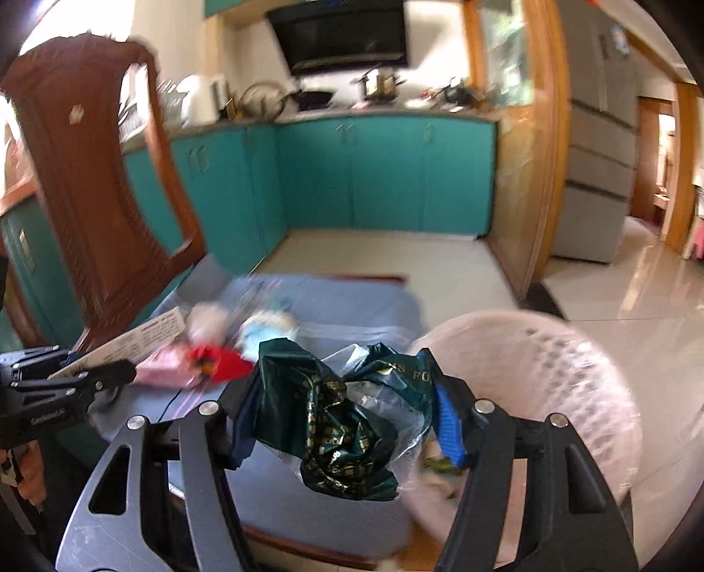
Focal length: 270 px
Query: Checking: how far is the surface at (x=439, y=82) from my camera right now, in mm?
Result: 1416
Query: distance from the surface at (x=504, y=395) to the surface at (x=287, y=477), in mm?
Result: 297
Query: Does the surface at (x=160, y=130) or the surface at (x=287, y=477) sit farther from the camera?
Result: surface at (x=160, y=130)
